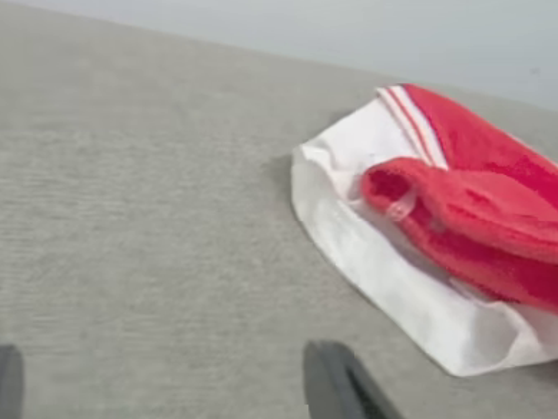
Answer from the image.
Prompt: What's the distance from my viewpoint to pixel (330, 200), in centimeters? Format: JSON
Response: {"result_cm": 28.2}

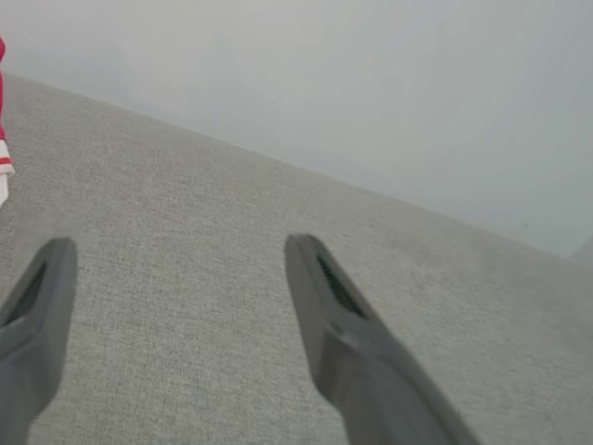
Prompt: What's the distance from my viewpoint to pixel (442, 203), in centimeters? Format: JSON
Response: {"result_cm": 73.7}

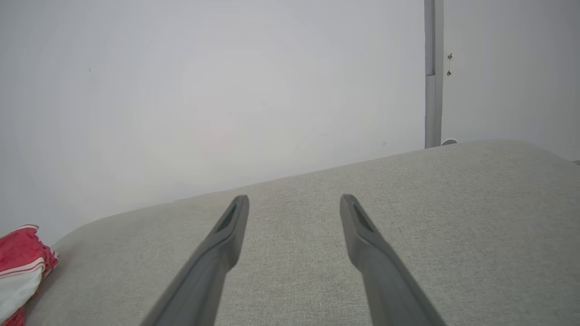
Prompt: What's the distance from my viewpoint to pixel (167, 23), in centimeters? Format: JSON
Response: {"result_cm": 47.1}

